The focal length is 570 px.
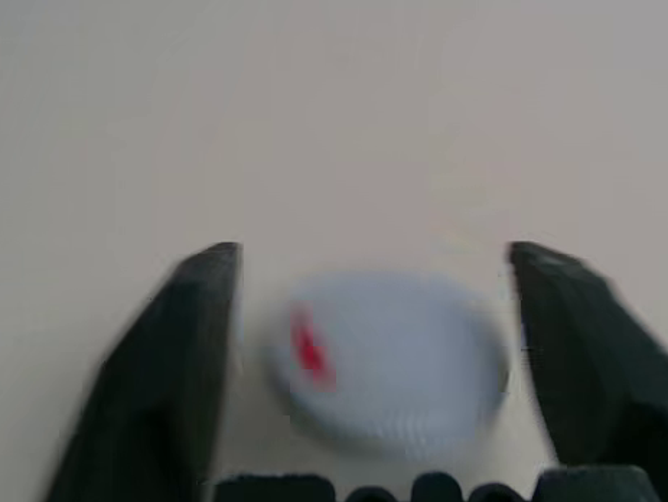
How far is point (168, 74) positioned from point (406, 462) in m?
0.219

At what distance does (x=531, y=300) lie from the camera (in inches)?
4.40

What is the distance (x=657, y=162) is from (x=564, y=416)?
127 millimetres

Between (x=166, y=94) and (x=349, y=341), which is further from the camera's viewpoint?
(x=166, y=94)

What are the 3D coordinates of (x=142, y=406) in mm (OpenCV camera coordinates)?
(-26, 21, 76)

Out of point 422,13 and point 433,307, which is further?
point 422,13

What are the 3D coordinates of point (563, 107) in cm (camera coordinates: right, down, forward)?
(8.5, -5.4, 21.0)

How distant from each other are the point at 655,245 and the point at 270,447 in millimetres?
127

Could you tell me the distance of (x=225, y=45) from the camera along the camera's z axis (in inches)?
11.21

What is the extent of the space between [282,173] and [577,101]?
0.115 m

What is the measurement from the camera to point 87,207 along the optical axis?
0.234m

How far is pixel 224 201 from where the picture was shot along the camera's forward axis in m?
0.218

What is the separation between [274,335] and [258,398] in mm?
20

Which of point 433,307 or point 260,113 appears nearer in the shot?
point 433,307

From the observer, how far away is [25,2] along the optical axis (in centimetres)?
37.4

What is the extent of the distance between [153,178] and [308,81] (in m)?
0.080

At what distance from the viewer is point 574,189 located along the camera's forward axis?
0.613 ft

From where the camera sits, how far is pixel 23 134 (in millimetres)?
277

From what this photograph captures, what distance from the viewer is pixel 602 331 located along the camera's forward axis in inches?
3.54

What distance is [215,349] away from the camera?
99 mm

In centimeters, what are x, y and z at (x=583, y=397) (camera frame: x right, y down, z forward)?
(3.9, 2.3, 8.9)
